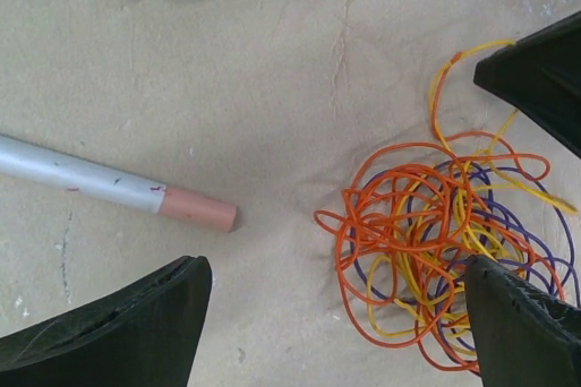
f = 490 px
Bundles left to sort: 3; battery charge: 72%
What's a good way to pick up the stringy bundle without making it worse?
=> Lift it gently, without pulling loose strands.
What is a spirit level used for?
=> A spirit level is used to check whether a surface is perfectly horizontal or vertical.
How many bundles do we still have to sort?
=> 3 bundles
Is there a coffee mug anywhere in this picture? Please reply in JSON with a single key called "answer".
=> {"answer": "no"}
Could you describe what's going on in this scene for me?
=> A pale, scuffed surface is seen from above, with a white stick-shaped object with a pinkish end on the left. On the right lies a messy tangle of orange, yellow and purple strands. Dark shapes reach in from the edges, including what look like gripper fingers at the bottom.
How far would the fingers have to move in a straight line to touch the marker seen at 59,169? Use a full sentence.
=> The separation between the fingertips and the marker seen at 59,169 measures 12.0 cm.
